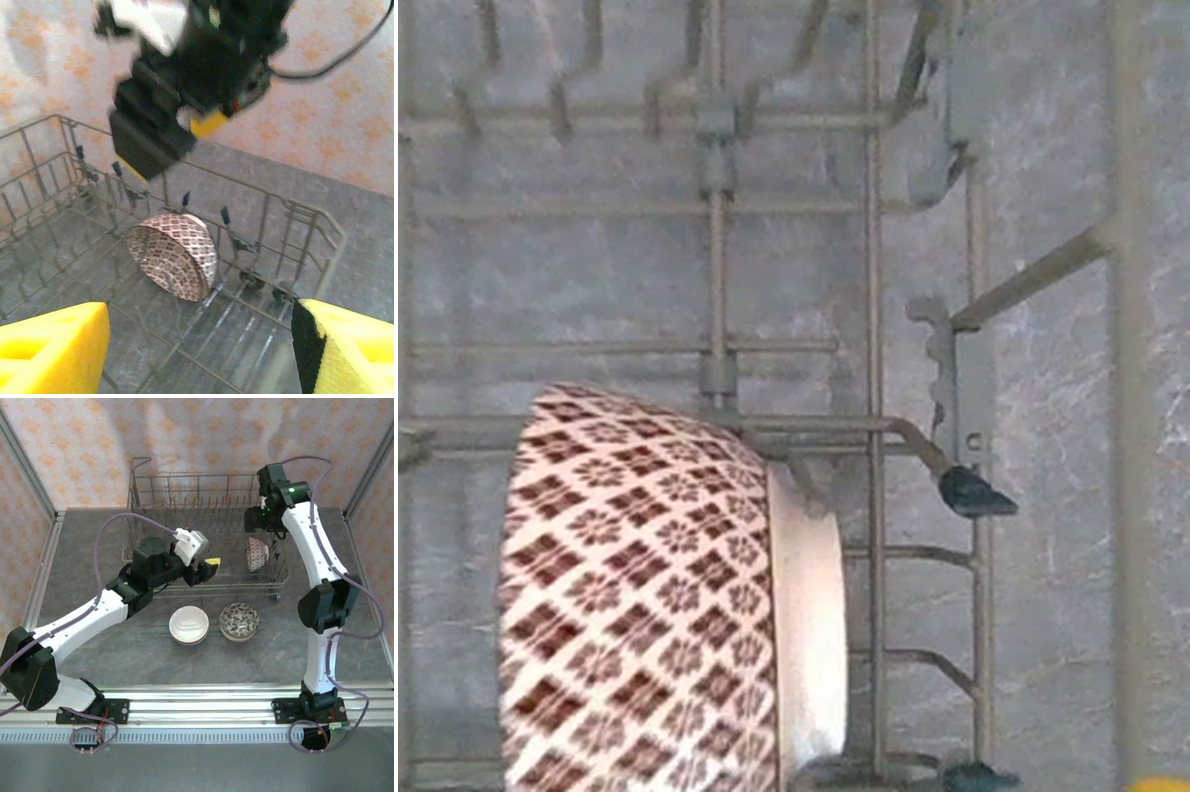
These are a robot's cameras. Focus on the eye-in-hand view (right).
camera-to-point <877, 357> distance (inches) ... 11.9
depth reading for the brown diamond-patterned ceramic bowl @ <649, 680> (inches) ... 6.7
nearest to cam (point <952, 59>|point <1132, 704>) ... point <952, 59>
distance camera to point <962, 345> (inches) ... 9.4
point <1171, 64> depth (inches) ... 13.4
depth at point <1114, 609> (inches) ... 12.6
point <440, 243> depth (inches) ... 12.2
